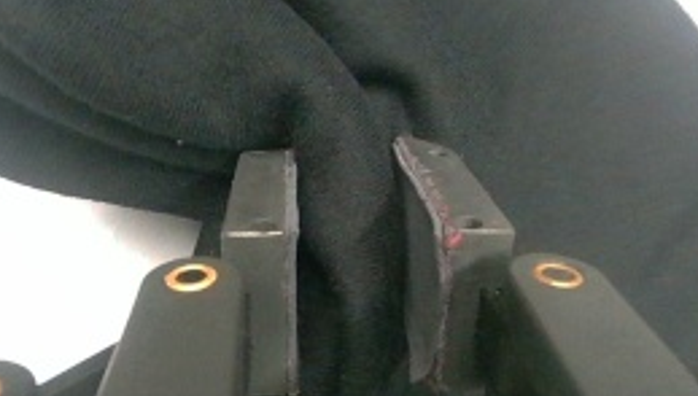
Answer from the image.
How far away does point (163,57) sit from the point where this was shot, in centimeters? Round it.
10cm
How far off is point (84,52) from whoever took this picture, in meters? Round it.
0.09m
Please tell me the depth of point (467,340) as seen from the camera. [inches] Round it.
3in
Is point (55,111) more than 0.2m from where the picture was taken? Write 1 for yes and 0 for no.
0
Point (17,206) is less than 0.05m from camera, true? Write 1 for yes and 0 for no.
0
